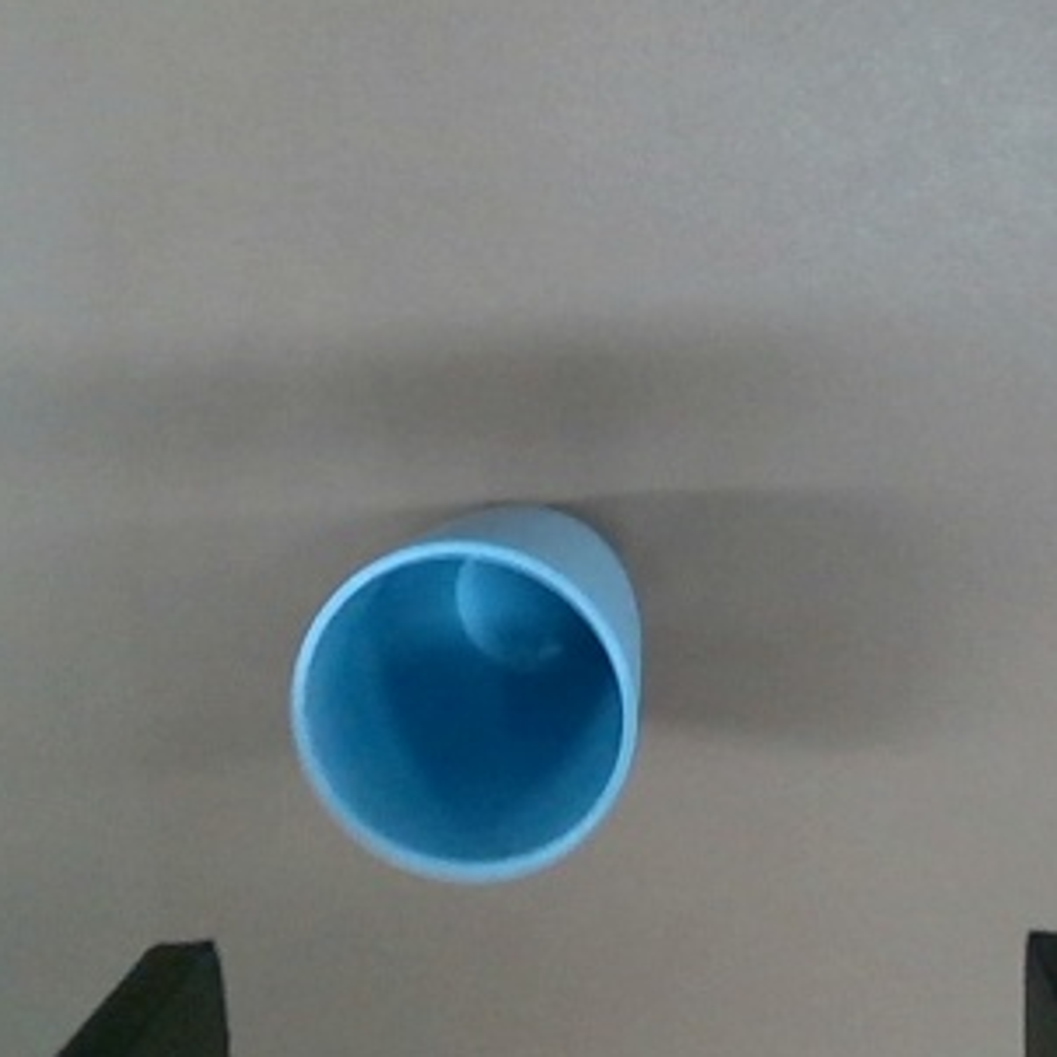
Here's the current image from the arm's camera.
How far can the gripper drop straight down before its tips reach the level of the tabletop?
~0.236 metres
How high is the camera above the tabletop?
~0.387 metres
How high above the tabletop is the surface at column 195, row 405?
~0.000 metres
